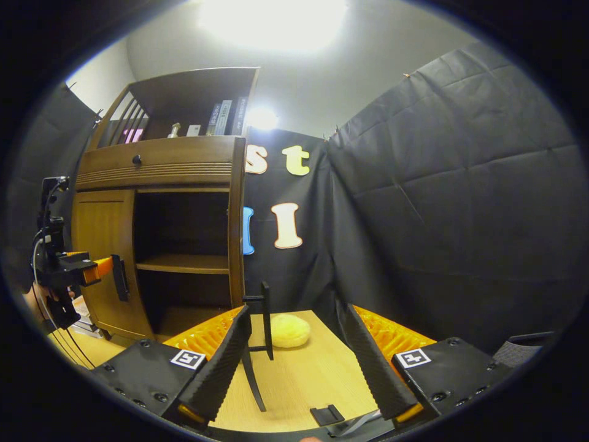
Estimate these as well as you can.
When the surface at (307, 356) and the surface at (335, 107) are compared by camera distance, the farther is the surface at (335, 107).
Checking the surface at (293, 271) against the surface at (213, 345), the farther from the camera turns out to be the surface at (293, 271).
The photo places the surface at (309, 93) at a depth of 129.3 cm.
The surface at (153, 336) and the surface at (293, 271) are 102.7 cm apart.
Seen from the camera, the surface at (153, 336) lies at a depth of 38.7 cm.
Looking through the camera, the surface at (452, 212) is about 45.6 cm away.
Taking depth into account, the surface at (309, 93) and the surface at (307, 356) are 187.3 cm apart.
